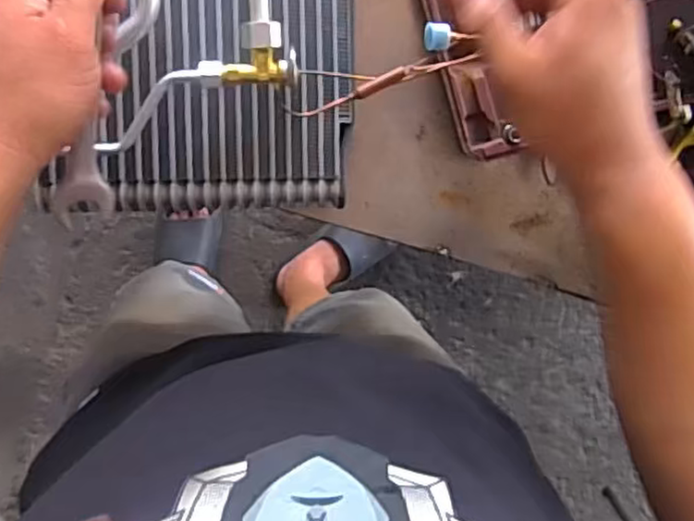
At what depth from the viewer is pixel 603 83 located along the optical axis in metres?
0.313

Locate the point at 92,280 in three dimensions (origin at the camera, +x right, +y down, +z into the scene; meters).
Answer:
(-0.507, 0.030, 1.371)

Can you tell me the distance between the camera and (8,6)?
0.322 m

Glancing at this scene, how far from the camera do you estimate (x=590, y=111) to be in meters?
0.318

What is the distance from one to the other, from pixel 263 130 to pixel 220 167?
0.042 m

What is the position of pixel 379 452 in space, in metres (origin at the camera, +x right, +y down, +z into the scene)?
(0.016, 0.087, 0.330)

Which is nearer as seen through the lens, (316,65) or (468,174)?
(316,65)

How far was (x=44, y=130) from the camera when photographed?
34.0 centimetres

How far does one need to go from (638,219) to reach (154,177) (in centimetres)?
33.3

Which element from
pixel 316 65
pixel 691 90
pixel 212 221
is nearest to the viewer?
pixel 316 65

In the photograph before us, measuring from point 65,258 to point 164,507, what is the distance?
3.854ft

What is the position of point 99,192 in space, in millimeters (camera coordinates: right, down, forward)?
(-150, -44, 408)

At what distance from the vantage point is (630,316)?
14.05 inches

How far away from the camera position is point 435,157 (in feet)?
1.938

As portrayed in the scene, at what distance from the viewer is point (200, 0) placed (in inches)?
18.30

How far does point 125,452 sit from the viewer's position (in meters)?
0.349

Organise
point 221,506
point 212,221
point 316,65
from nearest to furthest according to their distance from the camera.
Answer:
1. point 221,506
2. point 316,65
3. point 212,221

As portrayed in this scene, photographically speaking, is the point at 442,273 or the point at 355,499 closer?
the point at 355,499

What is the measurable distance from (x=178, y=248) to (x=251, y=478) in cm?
106.6

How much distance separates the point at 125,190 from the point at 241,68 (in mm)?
129

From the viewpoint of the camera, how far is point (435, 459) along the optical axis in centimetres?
32.8

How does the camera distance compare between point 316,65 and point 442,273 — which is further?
point 442,273
